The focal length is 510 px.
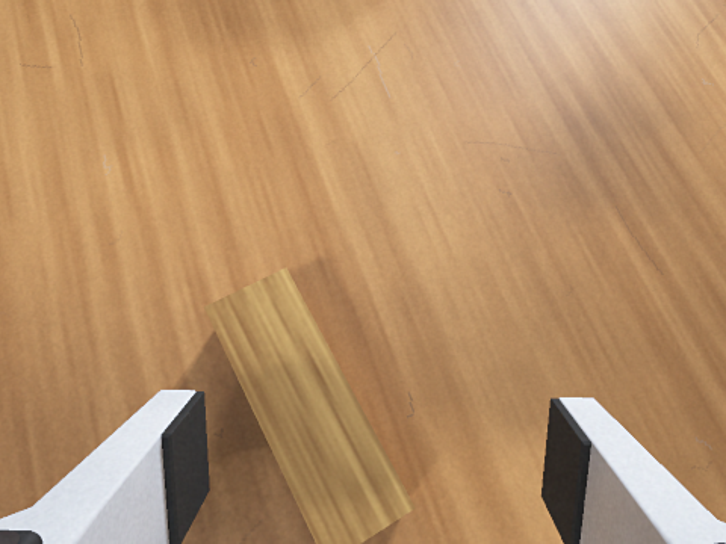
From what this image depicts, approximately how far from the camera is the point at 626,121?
0.16 m

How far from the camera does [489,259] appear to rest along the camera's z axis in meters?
0.14

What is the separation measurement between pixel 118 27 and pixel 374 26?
0.08 metres

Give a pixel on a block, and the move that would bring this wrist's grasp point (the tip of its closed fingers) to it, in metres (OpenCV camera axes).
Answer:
[309,413], offset (-0.014, -0.005, 0.005)

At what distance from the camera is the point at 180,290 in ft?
0.43

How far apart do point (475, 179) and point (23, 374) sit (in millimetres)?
125

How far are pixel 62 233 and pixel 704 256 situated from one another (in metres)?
0.17

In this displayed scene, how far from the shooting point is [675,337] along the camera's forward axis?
0.438 feet

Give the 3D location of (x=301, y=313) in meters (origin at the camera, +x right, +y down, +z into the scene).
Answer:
(-0.014, 0.009, 0.115)

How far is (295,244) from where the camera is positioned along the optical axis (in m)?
0.14

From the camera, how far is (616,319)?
0.441ft

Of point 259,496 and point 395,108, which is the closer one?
point 259,496

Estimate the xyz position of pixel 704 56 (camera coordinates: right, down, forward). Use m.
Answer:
(0.115, -0.073, 0.169)

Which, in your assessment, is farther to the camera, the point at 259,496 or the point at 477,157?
the point at 477,157

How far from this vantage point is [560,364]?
0.13 meters

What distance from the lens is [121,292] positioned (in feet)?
0.43

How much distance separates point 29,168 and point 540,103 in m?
0.15

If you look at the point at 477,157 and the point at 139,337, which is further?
the point at 477,157
